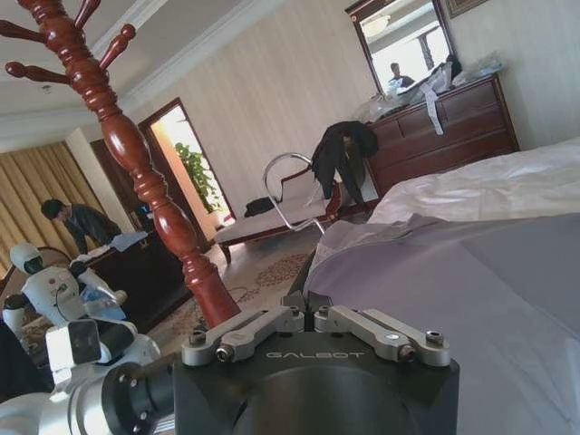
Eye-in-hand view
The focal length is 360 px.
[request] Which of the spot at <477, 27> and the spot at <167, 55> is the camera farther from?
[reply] the spot at <167, 55>
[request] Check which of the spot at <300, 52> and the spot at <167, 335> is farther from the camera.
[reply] the spot at <300, 52>
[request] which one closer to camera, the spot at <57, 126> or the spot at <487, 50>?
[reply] the spot at <487, 50>
